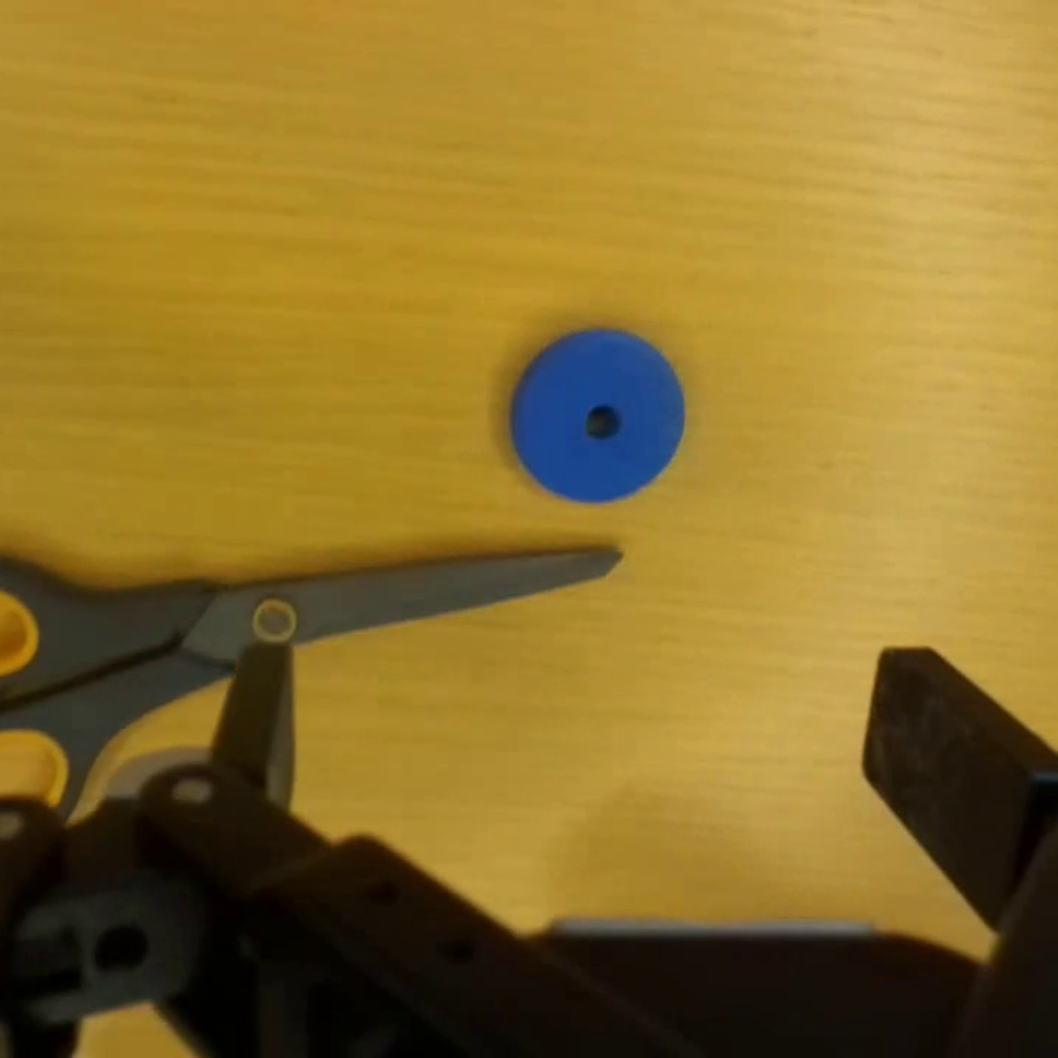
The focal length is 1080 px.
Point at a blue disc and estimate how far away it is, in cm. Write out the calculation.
Position in the image: (595, 416)
Endpoints: (512, 415), (685, 415)
Size in pixels = 685 - 512 = 173 px
Physical size ~ 3.8 cm
Distance = focal length * physical size / size in pixels = 1080 * 3.8 / 173 = 23.7 cm
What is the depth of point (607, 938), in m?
0.094
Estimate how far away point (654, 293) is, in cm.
23.6
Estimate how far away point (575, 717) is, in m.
0.269
